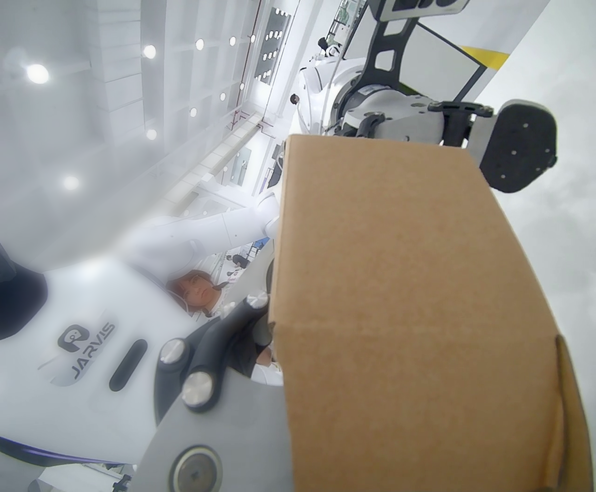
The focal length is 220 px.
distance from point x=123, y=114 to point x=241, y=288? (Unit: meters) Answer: 5.26 m
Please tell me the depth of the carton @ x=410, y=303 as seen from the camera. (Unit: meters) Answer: 0.06 m
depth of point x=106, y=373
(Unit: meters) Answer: 0.26 m
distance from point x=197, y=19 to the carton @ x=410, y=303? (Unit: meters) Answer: 5.85 m
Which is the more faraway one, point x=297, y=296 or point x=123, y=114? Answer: Point x=123, y=114
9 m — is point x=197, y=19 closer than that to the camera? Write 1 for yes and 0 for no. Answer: 1
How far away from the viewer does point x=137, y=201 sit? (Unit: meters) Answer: 4.63 m
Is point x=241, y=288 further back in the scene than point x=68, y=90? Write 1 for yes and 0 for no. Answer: 0
